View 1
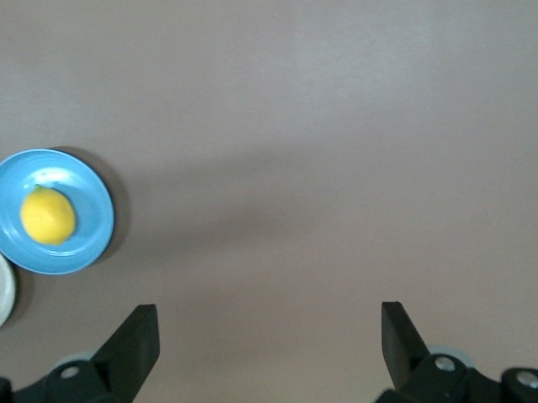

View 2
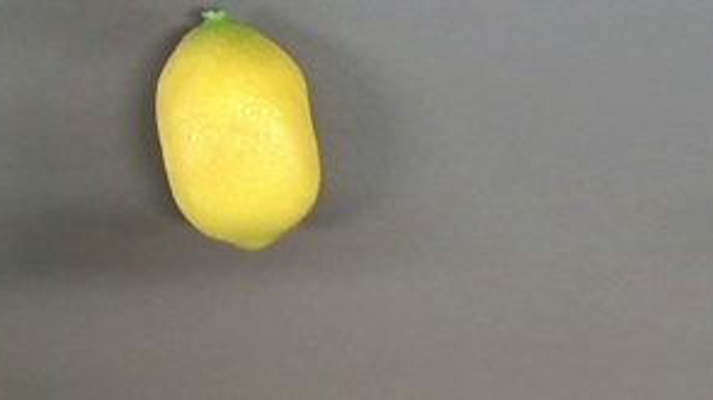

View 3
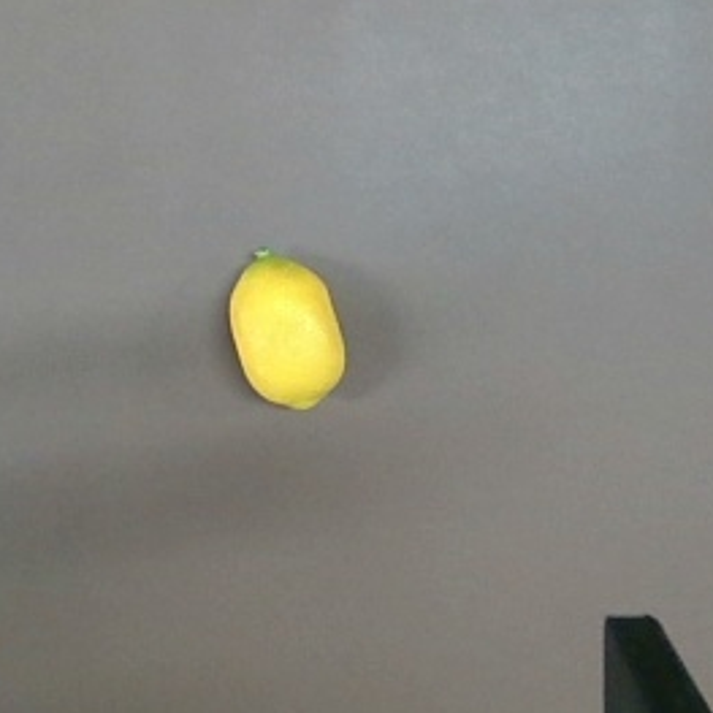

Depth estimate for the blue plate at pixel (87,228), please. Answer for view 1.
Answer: About 23.1 inches.
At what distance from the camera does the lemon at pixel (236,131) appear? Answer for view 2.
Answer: About 13.0 inches.
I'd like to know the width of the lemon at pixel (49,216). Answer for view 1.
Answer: About 3.2 inches.
